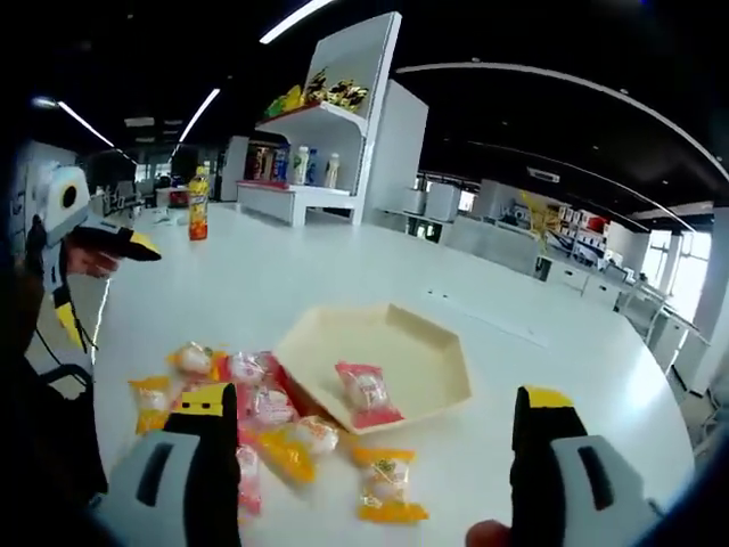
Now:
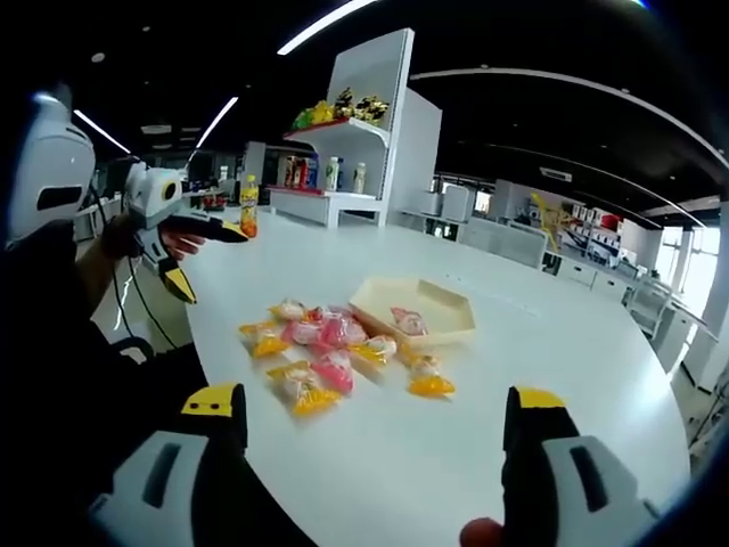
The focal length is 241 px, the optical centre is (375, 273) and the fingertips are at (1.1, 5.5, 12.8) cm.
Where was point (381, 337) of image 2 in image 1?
[311, 422]
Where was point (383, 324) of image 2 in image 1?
[314, 400]
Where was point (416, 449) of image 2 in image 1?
out of view
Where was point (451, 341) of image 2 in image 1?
[431, 416]
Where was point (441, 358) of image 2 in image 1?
[411, 453]
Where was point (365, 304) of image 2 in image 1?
[297, 358]
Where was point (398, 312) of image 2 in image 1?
[345, 372]
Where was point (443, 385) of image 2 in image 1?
[410, 516]
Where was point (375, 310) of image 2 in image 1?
[312, 369]
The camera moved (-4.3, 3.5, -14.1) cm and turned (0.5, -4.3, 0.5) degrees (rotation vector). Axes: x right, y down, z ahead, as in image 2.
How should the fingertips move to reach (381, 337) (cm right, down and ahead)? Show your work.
In image 1: (311, 422)
Lens distortion: too large to triangulate
Depth by eye ≈ 29.5 cm
Right of the camera ≈ 0.7 cm
Down from the camera ≈ 8.0 cm
Offset = (right, down, depth) - fingertips = (0.7, 8.0, 29.5) - (1.1, 5.5, 12.8) = (-0.4, 2.5, 16.7) cm
If I closed now, would that point be between the fingertips? no
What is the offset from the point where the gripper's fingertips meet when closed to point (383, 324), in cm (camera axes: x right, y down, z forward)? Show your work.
In image 1: (314, 400)
Lens distortion: too large to triangulate
Depth by eye ≈ 31.0 cm
Right of the camera = (x - centre x) × depth / focal length = (383 - 375) × 31.0 / 241 = 1.0 cm
Down from the camera = (y - centre y) × depth / focal length = (324 - 273) × 31.0 / 241 = 6.6 cm
Offset = (right, down, depth) - fingertips = (1.0, 6.6, 31.0) - (1.1, 5.5, 12.8) = (-0.1, 1.1, 18.2) cm
If I closed now, would that point be between the fingertips? no
